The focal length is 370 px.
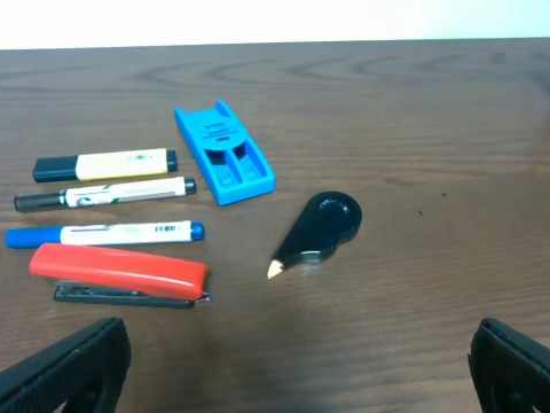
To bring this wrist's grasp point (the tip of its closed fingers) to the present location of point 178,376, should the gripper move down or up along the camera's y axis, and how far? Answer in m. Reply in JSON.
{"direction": "down", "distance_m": 0.066}

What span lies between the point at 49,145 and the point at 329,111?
0.971 feet

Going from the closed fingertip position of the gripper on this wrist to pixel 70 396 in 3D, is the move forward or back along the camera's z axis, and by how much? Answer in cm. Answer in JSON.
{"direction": "back", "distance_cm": 1.9}

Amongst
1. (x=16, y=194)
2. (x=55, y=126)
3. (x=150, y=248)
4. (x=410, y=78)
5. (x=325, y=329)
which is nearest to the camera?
(x=325, y=329)

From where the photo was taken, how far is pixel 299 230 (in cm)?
28.6

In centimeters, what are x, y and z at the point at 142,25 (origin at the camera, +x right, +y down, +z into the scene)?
(-18.9, -25.9, 54.3)

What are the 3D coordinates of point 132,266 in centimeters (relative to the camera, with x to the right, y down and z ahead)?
(-8.9, 3.8, 23.7)

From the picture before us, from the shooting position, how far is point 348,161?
0.370 metres

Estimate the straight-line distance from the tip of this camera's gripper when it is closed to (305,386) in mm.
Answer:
142

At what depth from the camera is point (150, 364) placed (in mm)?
226

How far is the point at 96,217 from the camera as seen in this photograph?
0.309 m

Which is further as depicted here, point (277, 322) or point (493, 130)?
point (493, 130)

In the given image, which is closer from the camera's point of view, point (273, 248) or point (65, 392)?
point (65, 392)

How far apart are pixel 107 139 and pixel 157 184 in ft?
0.361

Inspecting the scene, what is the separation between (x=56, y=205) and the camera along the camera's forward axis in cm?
31.0

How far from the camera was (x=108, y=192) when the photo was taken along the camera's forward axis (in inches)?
12.28

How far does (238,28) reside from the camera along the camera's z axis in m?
0.566

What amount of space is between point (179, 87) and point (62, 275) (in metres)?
0.301

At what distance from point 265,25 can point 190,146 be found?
1.028 ft

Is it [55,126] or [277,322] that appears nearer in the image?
[277,322]

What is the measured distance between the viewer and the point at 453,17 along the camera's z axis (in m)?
0.613

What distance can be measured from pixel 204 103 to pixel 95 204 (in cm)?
18.3

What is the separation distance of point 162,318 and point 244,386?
0.233 feet

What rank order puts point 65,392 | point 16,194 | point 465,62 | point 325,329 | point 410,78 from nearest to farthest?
point 65,392, point 325,329, point 16,194, point 410,78, point 465,62

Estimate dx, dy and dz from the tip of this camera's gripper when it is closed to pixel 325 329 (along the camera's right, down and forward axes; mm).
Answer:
(29, 47, 147)

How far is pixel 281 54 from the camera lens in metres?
0.550

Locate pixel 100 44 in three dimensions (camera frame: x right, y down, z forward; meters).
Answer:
(-0.251, -0.234, 0.548)
